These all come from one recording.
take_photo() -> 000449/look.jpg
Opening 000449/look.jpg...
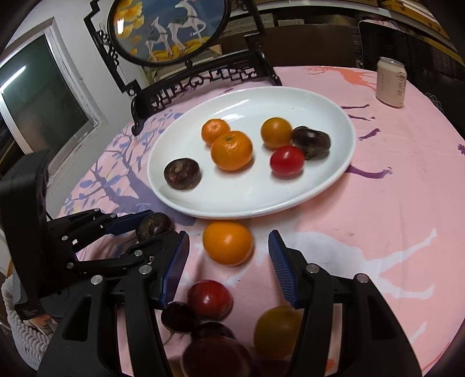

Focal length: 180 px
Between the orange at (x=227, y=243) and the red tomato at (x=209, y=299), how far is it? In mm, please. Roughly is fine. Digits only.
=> 42
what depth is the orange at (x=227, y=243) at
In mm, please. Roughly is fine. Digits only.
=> 122
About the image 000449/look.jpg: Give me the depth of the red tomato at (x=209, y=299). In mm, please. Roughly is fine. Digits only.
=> 101
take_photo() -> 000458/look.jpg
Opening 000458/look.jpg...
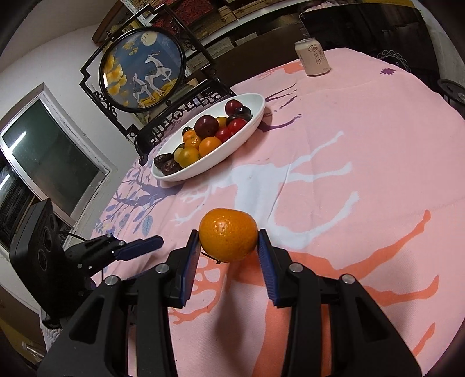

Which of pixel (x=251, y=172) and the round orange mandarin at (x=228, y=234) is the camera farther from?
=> pixel (x=251, y=172)
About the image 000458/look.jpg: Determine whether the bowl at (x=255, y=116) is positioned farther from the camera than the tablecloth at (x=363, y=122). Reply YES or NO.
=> YES
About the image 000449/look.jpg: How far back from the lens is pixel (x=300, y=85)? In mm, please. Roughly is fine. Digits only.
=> 322
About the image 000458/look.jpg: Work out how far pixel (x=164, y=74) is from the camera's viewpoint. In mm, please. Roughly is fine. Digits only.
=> 465
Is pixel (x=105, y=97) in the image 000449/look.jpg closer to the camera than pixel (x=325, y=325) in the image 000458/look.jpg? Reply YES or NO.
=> NO
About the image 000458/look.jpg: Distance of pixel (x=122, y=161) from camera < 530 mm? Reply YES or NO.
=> NO
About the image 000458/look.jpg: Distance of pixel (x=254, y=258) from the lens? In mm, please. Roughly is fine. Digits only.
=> 141
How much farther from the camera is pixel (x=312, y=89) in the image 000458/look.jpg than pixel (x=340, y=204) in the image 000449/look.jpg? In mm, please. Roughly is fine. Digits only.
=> 132
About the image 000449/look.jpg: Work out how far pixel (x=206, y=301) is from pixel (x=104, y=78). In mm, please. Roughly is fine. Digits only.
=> 1481
